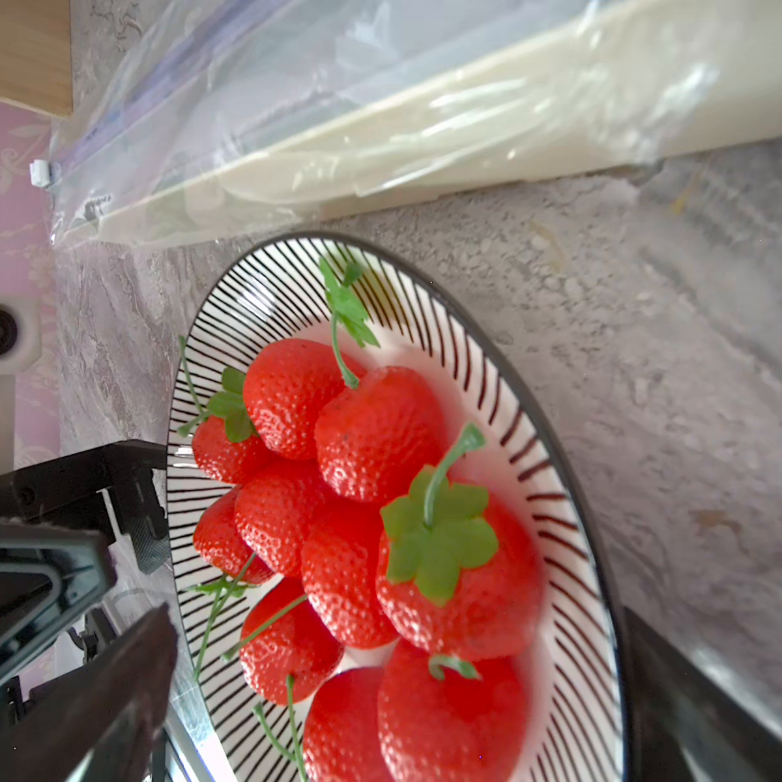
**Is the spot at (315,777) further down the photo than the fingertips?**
Yes.

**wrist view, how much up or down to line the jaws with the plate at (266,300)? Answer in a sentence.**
Go 4.3 cm up.

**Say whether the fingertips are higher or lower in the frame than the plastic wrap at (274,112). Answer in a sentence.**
The fingertips are lower in the frame.

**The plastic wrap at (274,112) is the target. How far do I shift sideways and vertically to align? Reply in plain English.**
Needs 2.6 cm to the left and 9.5 cm up to point at the plastic wrap.

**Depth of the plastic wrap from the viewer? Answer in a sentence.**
That's 10.1 cm.

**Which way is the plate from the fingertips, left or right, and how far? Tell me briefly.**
Close to 4.2 cm to the left.

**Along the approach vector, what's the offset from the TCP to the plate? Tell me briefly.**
Still 8.7 cm.

